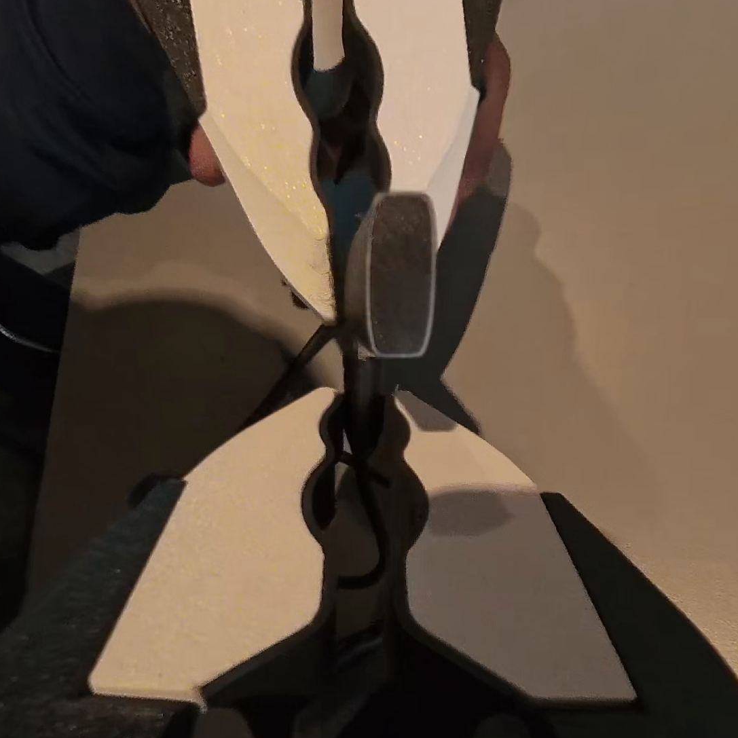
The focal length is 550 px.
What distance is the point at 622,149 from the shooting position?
21.6 centimetres

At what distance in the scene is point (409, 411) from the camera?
0.386ft

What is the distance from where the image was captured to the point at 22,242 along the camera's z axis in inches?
12.70

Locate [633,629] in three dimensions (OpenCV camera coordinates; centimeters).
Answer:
(3.5, 3.5, 6.9)

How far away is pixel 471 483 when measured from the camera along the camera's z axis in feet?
0.32

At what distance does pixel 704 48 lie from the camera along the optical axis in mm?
225

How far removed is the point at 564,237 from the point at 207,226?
0.17 metres

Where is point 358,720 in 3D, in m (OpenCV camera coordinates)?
(-0.003, 0.102, 0.146)

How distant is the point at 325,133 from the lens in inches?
7.53

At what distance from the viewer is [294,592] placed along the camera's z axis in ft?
0.24

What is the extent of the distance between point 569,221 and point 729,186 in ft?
0.16

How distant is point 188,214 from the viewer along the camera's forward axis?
298 millimetres

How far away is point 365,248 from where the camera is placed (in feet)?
0.36

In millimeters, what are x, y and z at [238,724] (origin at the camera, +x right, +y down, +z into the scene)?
(-14, 39, 55)
